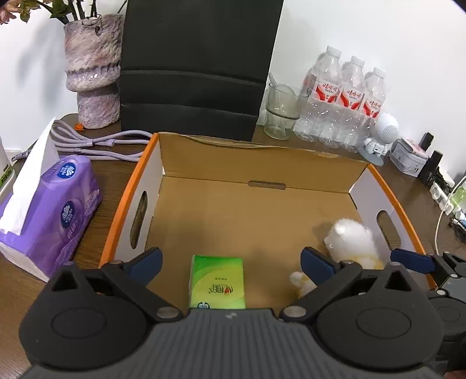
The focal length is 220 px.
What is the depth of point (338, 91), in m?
0.375
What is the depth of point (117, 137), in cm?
34.4
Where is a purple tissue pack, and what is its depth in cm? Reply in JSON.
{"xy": [55, 209], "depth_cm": 15.3}
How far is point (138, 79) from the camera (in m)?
0.303
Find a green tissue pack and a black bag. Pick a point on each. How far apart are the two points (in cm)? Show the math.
Green tissue pack: at (216, 281), depth ≈ 18.4 cm
Black bag: at (198, 67), depth ≈ 30.2 cm
Gap across the image ≈ 28.4 cm
Depth gap = 30.2 - 18.4 = 11.8 cm
Distance = √(gap across the image² + depth gap²) = √(28.4² + 11.8²) = 30.8 cm
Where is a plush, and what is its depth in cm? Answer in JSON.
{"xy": [349, 242], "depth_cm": 21.0}
